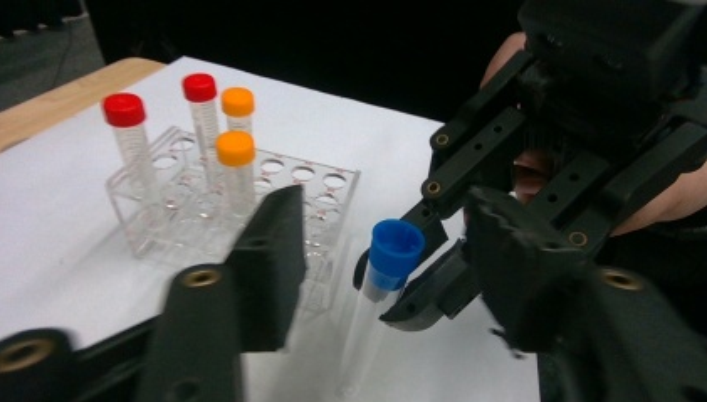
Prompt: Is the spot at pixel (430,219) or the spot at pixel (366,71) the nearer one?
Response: The spot at pixel (430,219).

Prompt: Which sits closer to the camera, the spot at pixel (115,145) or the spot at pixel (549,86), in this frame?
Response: The spot at pixel (549,86).

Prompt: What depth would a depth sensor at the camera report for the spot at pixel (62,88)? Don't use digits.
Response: Nineteen inches.

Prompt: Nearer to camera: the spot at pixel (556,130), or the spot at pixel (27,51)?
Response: The spot at pixel (556,130).

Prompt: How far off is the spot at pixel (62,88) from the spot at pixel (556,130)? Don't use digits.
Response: Twenty-three inches.

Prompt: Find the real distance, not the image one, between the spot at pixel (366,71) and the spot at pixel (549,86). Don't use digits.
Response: Thirty-five inches.

